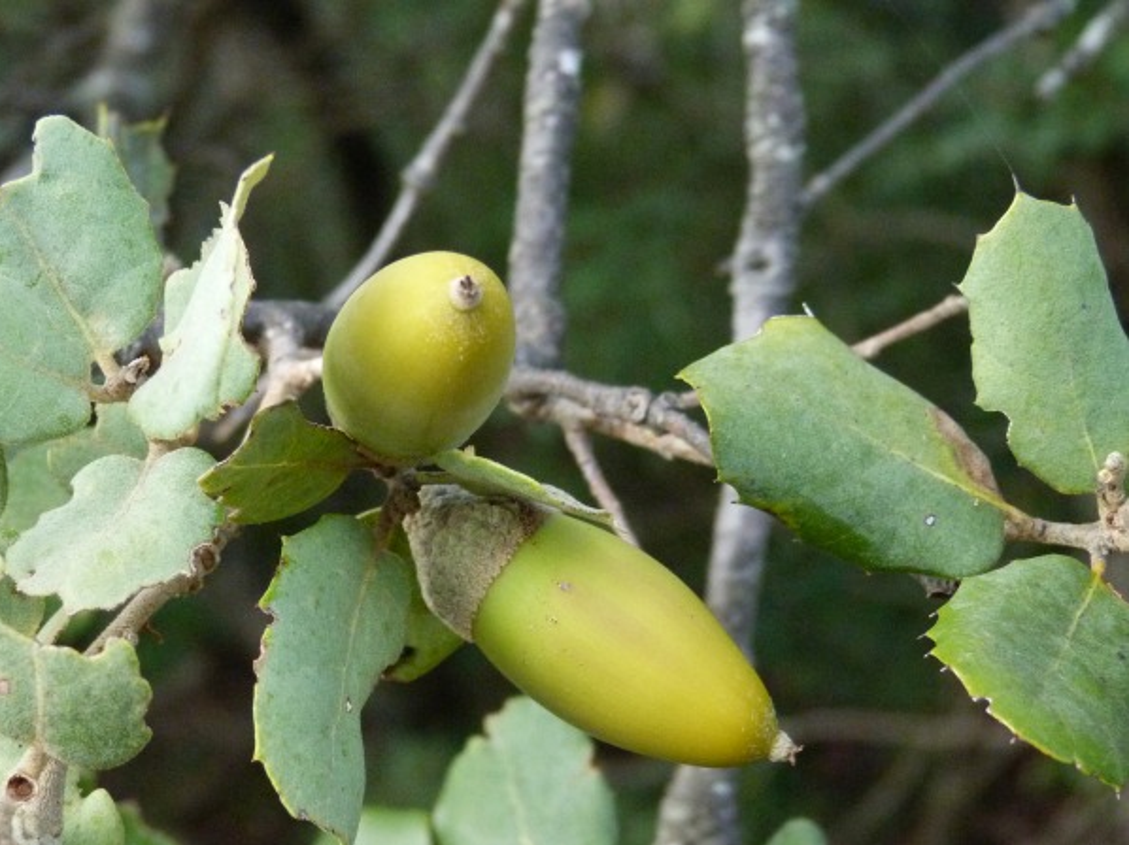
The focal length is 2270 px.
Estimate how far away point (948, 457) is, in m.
0.186
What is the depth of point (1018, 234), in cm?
18.5
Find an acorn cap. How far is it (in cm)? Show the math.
Location: (465, 547)
Endpoints: (435, 613), (488, 498)
Span in the image = √((488 - 435)² + (613 - 498)²) = 127 px
Real span ≈ 1.0 cm
Distance = focal length · real span / span in the image = 2270 · 1.0 / 127 = 17.9 cm
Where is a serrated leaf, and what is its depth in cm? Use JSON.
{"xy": [325, 666], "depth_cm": 17.1}
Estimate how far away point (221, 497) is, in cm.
17.4
